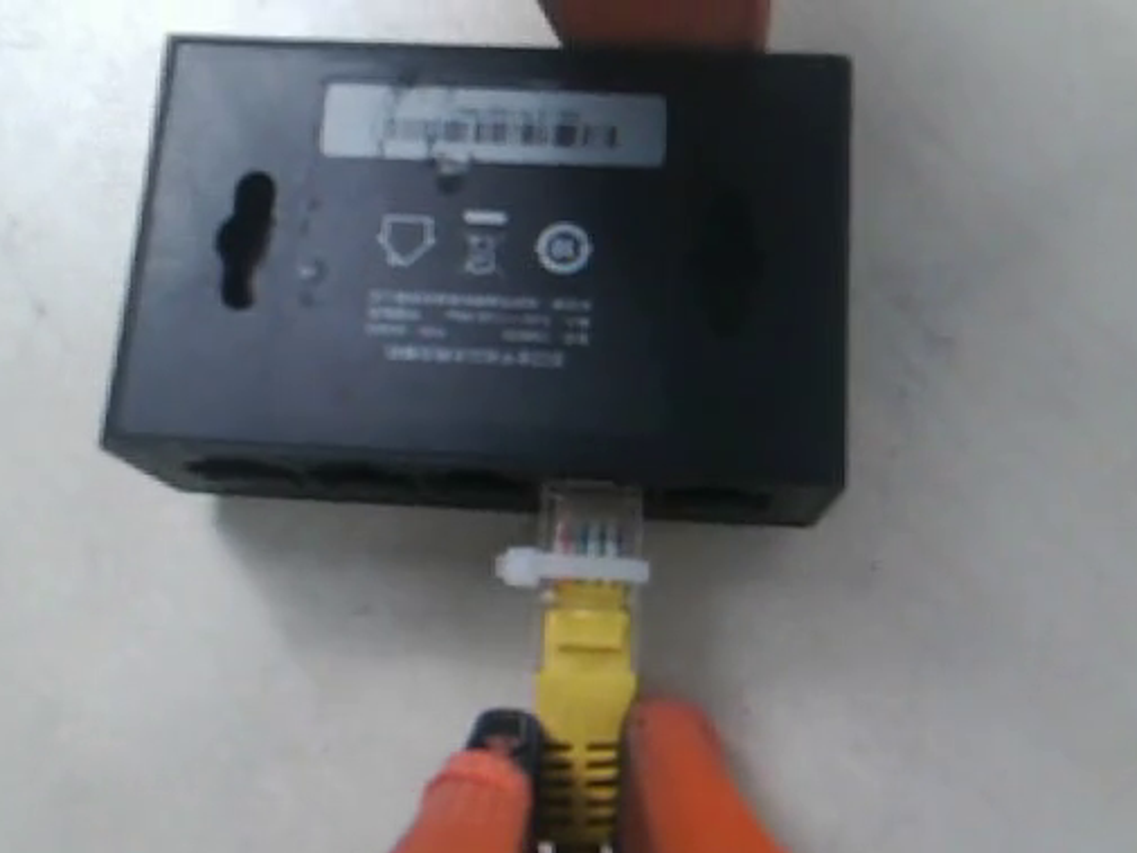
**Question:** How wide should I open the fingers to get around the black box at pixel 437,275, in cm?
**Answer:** roughly 5cm

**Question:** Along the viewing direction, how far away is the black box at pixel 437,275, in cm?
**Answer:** roughly 13cm

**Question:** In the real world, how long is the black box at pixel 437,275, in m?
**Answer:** roughly 0.08m

